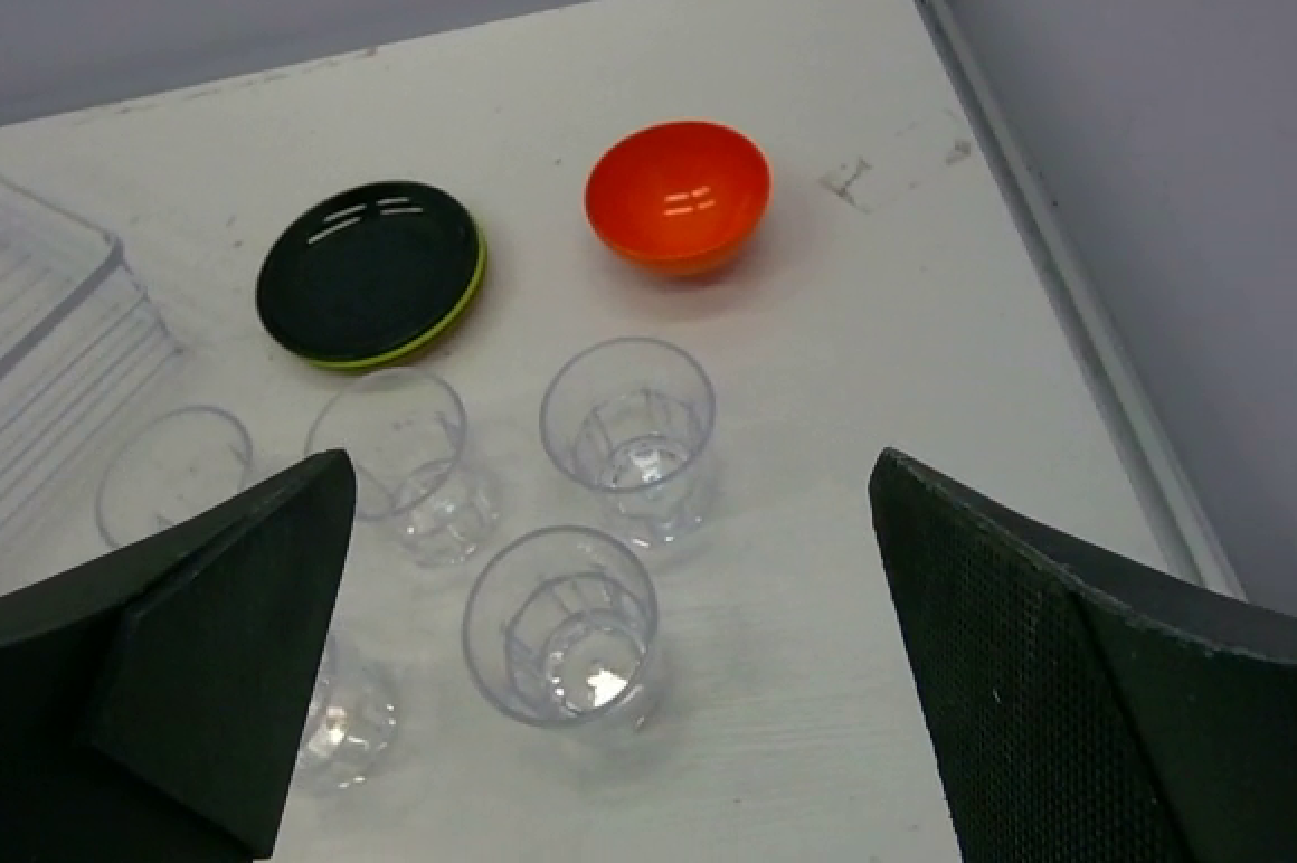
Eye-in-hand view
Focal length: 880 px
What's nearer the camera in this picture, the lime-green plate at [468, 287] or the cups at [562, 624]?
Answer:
the cups
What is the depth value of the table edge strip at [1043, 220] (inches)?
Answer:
21.9 inches
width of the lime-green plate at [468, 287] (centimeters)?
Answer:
15.0 centimeters
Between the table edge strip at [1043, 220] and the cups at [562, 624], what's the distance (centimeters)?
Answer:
38.8 centimeters
